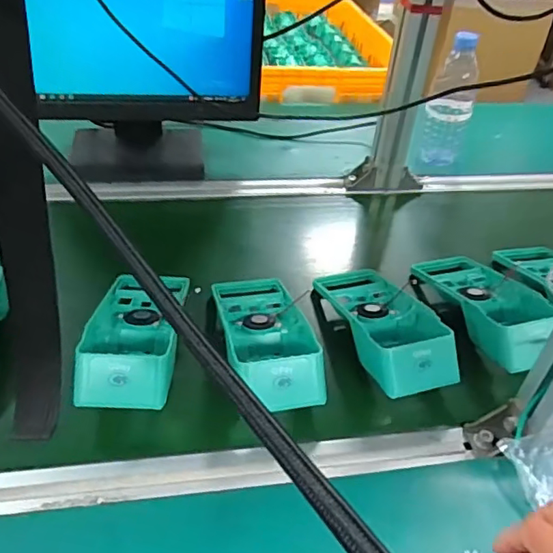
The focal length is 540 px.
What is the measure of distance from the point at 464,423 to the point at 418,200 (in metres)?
0.401

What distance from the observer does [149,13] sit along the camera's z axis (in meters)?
0.659

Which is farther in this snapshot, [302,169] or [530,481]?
[302,169]

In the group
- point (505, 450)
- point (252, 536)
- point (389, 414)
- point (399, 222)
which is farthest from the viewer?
point (399, 222)

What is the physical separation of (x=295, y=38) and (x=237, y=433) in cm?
121.5

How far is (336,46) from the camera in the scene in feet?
4.511

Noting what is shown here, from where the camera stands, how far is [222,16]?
70.8 centimetres

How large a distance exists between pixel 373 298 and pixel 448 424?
0.159 m

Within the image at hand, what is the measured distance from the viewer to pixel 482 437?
478 millimetres

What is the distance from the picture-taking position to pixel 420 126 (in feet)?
2.835

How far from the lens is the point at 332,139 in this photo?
95.1 cm

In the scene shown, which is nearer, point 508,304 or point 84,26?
point 508,304

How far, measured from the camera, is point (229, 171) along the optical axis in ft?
2.974

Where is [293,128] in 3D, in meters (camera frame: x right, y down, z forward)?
(0.029, -0.256, 0.938)

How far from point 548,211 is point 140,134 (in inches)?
24.10

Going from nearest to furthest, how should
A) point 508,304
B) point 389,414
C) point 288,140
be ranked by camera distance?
1. point 389,414
2. point 508,304
3. point 288,140

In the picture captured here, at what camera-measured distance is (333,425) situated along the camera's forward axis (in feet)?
1.639

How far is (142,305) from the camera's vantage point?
57.1 cm

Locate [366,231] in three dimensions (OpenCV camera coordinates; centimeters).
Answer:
(14.4, -7.2, 86.3)

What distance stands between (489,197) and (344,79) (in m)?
0.437

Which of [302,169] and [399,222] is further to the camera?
[302,169]

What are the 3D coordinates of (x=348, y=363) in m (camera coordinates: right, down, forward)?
(0.073, 0.089, 0.551)

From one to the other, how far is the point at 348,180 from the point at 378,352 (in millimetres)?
386
